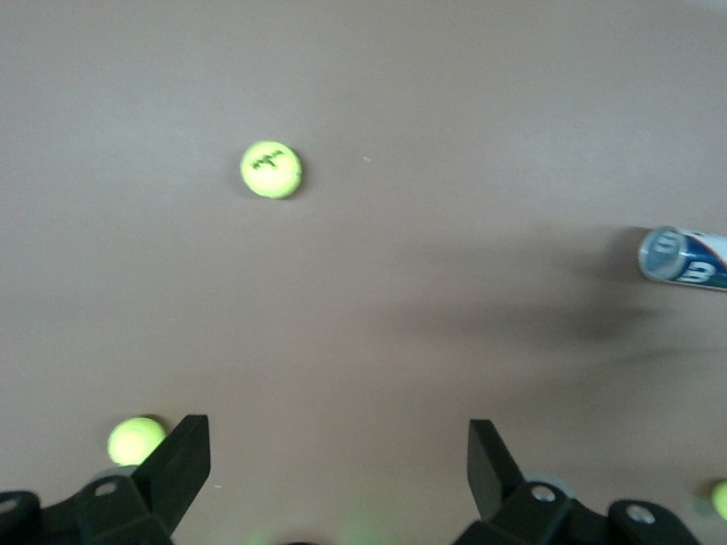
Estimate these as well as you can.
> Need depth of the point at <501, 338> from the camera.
Approximately 64.1 centimeters.
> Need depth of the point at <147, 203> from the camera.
Approximately 57.3 centimeters.
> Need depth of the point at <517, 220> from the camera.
Approximately 61.1 centimeters.
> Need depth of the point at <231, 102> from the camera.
Approximately 55.7 centimeters.
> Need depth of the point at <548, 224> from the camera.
Approximately 61.4 centimeters.
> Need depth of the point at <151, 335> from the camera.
Approximately 60.6 centimeters.
